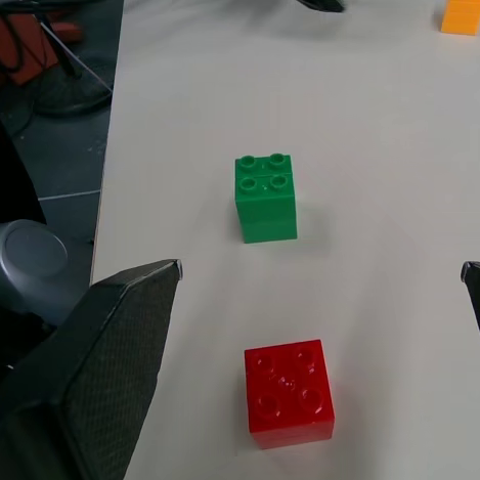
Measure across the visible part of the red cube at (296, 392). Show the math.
Physical size ≈ 2.9 cm
Endpoints: (247, 400), (329, 387)
Size in pixels = √((329 - 247)² + (400 - 387)²) = 83 px
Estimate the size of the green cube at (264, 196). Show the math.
Physical size ≈ 4.5 cm
Endpoints: (262, 158), (268, 240)
Size in pixels = √((268 - 262)² + (240 - 158)²) = 82 px
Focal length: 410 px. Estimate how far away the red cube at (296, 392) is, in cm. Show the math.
Distance from the camera = focal length · physical size / size in pixels = 410 · 2.9 / 83 = 14.3 cm
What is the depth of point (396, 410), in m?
0.165
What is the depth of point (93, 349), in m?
0.060
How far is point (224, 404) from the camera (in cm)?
17.2
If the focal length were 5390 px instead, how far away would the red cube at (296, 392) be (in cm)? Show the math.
Distance from the camera = focal length · physical size / size in pixels = 5390 · 2.9 / 83 = 188.3 cm
